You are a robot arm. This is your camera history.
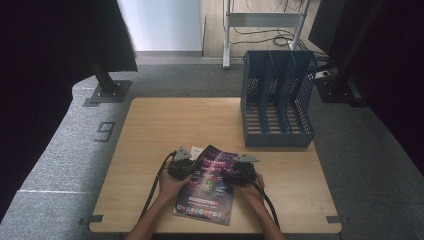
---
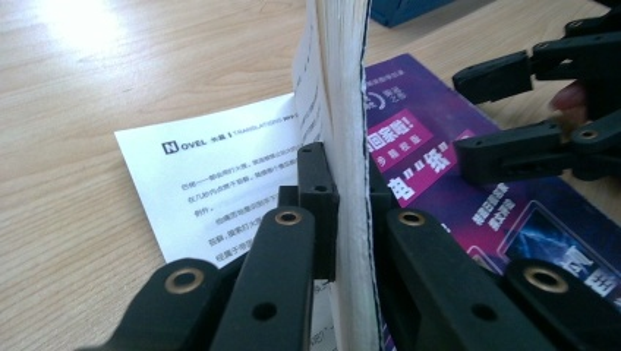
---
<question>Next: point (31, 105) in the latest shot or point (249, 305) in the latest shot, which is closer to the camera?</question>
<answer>That would be point (249, 305) in the latest shot.</answer>
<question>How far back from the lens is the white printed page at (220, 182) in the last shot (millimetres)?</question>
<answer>145 mm, roughly.</answer>
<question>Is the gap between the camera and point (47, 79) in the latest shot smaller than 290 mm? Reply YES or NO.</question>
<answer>YES.</answer>
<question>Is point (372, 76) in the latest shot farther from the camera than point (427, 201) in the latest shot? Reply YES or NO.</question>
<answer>YES.</answer>
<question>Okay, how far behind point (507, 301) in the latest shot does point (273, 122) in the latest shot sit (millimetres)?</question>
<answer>It's 120 mm deeper.</answer>
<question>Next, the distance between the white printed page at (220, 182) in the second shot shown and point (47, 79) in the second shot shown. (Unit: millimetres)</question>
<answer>I get 114 mm.</answer>
